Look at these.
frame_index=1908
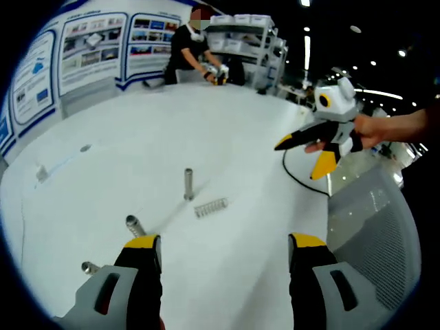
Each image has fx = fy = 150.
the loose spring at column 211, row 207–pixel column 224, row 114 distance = 44 centimetres.
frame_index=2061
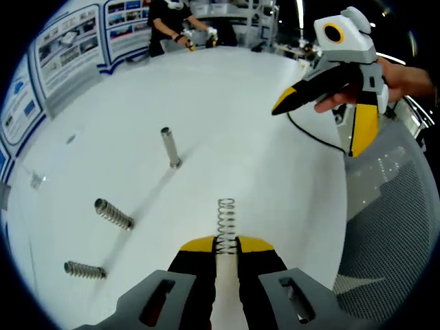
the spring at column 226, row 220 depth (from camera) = 14 centimetres.
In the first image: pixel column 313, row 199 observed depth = 26 centimetres.
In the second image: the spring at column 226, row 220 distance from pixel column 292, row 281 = 10 centimetres.
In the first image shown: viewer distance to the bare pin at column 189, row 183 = 20 centimetres.
